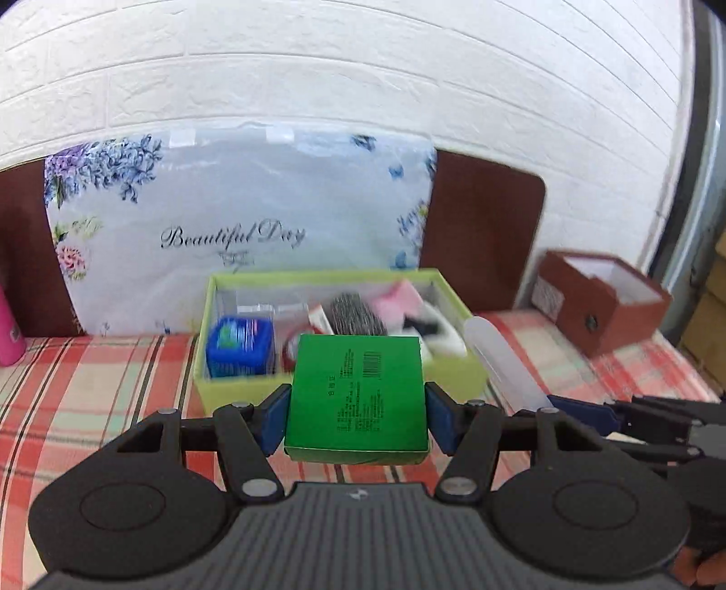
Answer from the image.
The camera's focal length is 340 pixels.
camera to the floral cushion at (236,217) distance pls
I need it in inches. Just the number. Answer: 13.9
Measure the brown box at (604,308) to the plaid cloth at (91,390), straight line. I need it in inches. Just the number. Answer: 27.5
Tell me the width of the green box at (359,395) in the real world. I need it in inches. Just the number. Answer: 2.2
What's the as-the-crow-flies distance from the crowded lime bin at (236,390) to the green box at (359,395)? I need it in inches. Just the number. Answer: 6.0
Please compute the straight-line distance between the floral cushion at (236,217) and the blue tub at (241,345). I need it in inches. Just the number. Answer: 6.2
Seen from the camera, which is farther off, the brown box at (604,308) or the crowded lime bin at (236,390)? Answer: brown box
